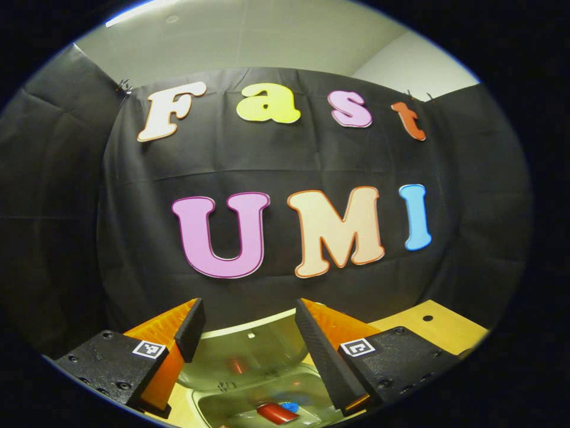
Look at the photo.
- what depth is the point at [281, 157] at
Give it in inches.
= 23.1
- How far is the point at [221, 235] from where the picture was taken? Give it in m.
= 0.538
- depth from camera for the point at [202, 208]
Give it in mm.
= 529
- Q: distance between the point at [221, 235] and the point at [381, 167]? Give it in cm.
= 64.0
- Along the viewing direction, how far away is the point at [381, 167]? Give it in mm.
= 654
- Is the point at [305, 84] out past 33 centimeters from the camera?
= Yes
